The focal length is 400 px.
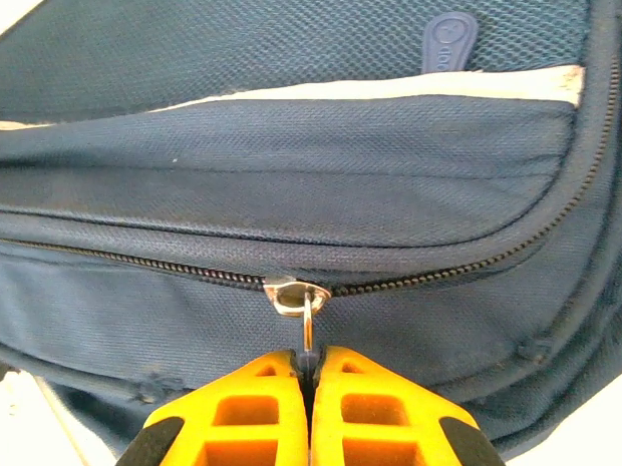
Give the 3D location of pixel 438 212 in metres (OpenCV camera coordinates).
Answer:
(0.028, -0.004, 0.086)

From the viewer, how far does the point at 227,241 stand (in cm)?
9.0

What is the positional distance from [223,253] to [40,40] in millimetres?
151

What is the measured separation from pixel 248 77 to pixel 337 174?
0.052 meters

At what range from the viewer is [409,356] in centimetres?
10.5

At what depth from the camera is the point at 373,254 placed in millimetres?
84

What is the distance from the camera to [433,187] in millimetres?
92

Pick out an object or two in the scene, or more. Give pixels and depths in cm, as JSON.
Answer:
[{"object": "slider", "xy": [297, 296], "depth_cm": 9.0}]

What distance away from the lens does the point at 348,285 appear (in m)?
0.092

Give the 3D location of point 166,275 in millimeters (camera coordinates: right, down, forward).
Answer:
(-41, 12, 110)

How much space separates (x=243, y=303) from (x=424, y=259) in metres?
0.048

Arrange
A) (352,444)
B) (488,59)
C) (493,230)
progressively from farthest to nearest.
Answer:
1. (488,59)
2. (493,230)
3. (352,444)

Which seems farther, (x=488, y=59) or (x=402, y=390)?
(x=488, y=59)

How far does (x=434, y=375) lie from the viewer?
0.351 feet

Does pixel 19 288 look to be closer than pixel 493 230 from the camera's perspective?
No

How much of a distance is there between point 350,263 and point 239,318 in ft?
0.125

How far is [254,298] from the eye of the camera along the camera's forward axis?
0.102 m

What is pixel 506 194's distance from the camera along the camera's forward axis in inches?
3.44
